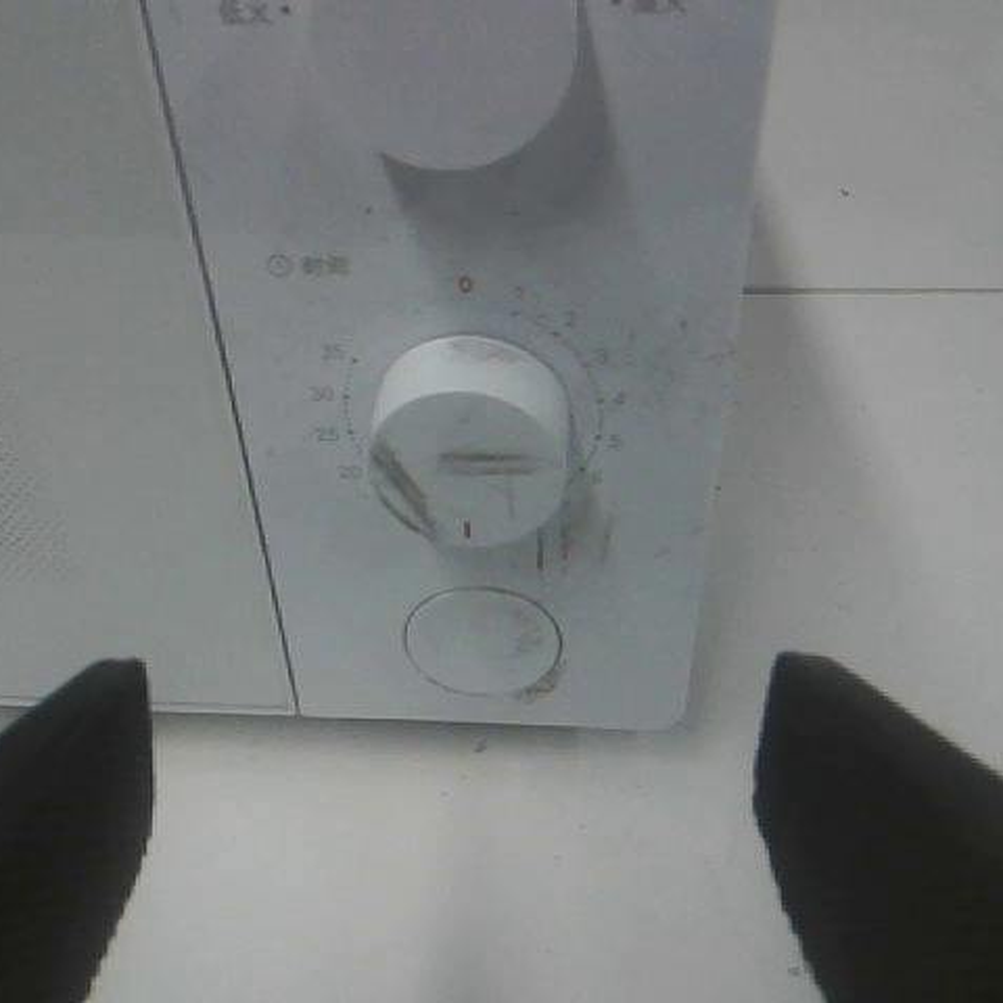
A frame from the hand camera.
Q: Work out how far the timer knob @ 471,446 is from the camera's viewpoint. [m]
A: approx. 0.181 m
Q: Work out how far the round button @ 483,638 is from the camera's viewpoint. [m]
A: approx. 0.233 m
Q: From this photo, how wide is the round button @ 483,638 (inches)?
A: approx. 1.4 in
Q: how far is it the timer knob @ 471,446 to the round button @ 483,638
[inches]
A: approx. 2.7 in
